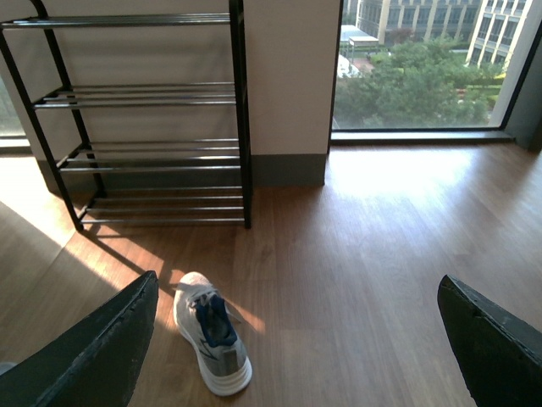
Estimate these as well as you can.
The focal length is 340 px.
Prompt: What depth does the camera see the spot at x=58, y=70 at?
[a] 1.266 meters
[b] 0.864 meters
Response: [b] 0.864 meters

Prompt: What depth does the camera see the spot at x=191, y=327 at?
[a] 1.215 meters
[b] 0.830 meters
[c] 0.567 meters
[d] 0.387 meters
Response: [c] 0.567 meters

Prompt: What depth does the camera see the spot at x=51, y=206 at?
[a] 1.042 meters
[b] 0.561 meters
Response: [a] 1.042 meters

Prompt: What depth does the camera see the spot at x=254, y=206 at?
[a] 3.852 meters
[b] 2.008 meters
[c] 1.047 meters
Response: [c] 1.047 meters

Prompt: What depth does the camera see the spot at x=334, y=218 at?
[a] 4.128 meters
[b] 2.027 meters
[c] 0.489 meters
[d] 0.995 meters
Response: [d] 0.995 meters

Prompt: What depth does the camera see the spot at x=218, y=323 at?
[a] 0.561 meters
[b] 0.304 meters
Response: [a] 0.561 meters

